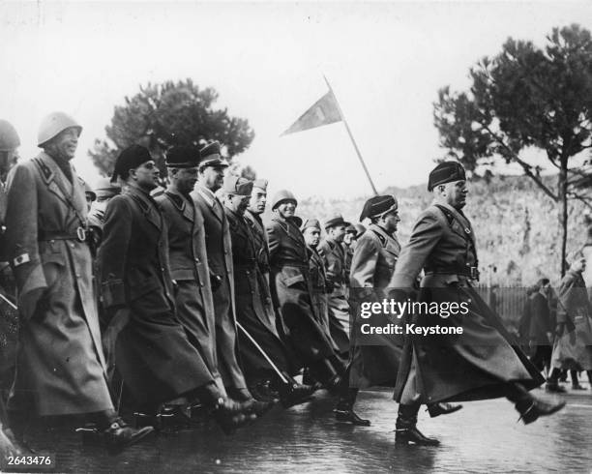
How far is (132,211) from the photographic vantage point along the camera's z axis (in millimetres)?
7336

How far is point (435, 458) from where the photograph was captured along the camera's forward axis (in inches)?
290

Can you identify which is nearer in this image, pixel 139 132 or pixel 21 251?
pixel 21 251

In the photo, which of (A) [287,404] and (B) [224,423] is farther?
(A) [287,404]

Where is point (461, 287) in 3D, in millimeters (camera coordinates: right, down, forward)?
(1341, 410, 7730)

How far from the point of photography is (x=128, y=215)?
24.0 feet

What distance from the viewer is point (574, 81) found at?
9000 mm

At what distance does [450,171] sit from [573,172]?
1590 millimetres

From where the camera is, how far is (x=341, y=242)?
11.7 m

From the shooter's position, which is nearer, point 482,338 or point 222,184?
point 482,338

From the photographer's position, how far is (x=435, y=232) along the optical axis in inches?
305

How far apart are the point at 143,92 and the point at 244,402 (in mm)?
2934

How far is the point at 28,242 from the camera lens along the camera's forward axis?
6.81m

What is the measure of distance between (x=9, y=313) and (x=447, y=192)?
12.1 feet

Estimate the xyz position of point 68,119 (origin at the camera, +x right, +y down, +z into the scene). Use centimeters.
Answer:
(-174, -90, 731)

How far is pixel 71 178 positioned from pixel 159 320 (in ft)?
4.08

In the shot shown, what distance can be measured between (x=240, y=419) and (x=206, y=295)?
1045mm

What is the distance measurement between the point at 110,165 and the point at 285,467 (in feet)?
9.81

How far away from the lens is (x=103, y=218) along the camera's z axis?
7.79 metres

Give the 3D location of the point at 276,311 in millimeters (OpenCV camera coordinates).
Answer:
(-199, 744, 9617)

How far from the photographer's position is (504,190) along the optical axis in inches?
368
